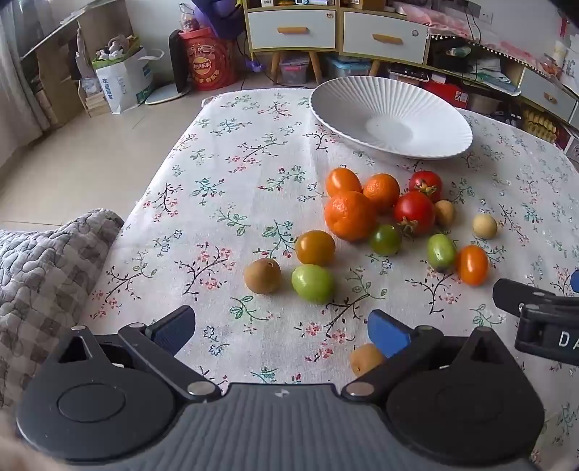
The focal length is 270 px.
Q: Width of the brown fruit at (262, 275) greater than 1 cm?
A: yes
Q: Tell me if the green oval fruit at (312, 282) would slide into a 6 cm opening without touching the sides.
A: yes
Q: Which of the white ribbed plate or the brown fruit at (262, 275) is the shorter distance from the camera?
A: the brown fruit
